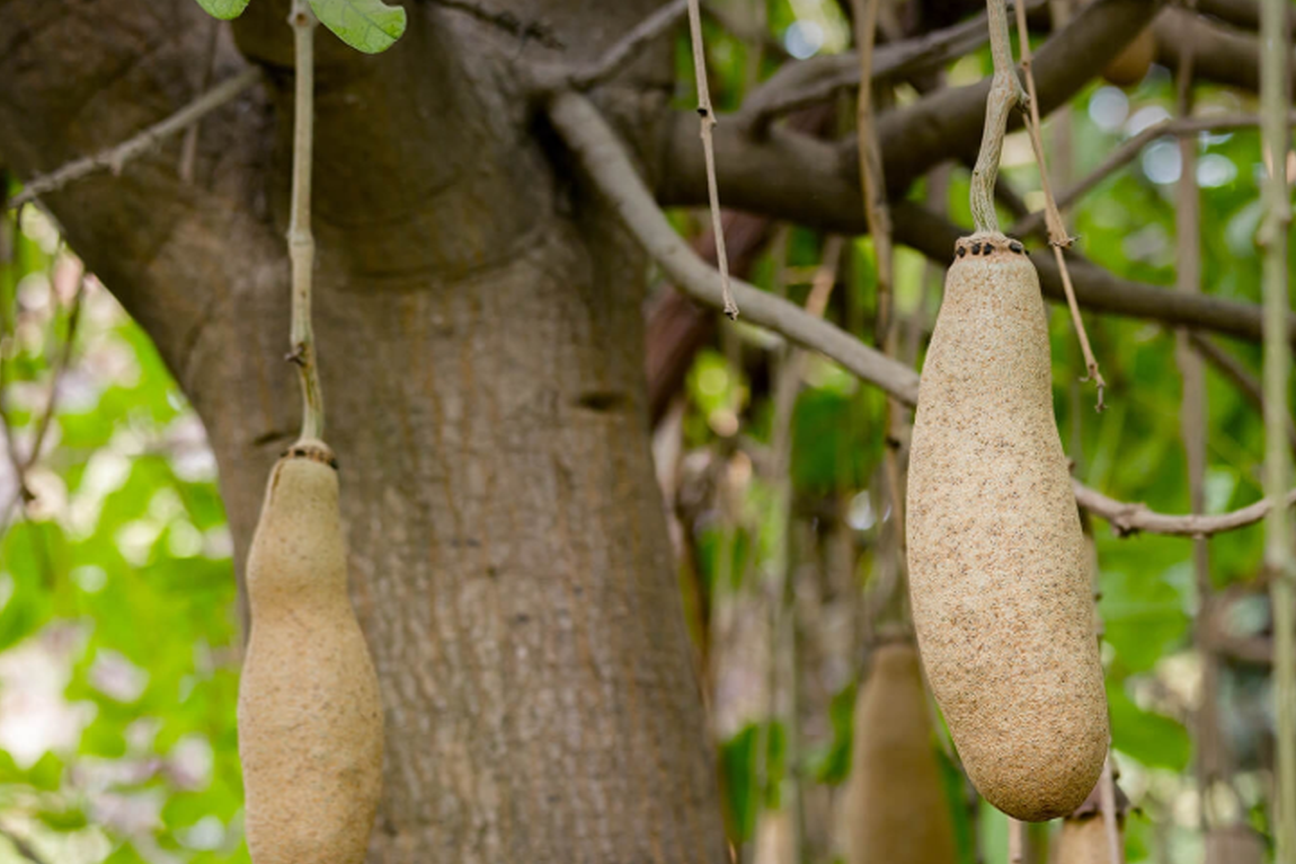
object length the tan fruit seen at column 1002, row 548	0.34 m
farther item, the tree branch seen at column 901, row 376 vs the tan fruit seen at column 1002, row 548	the tree branch
